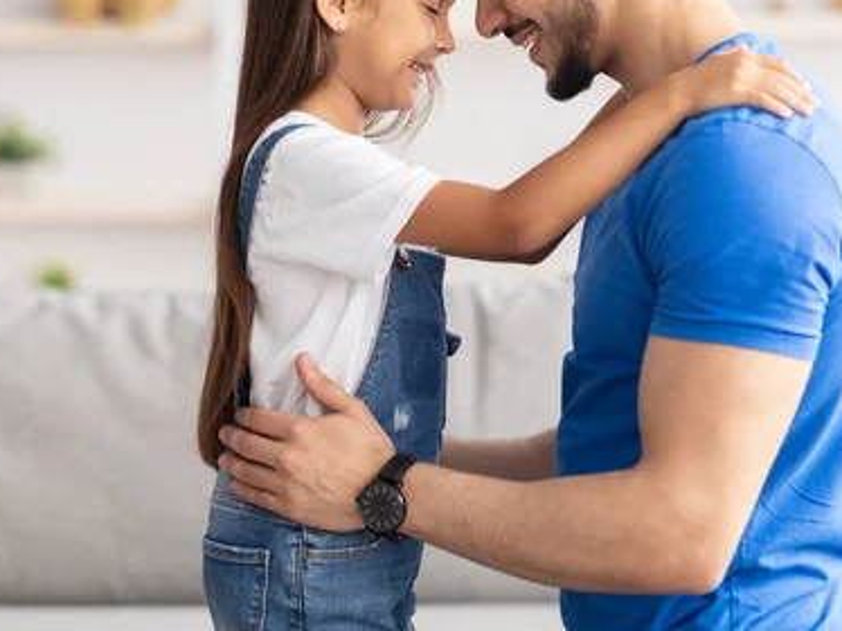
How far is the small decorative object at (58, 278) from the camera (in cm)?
526.6
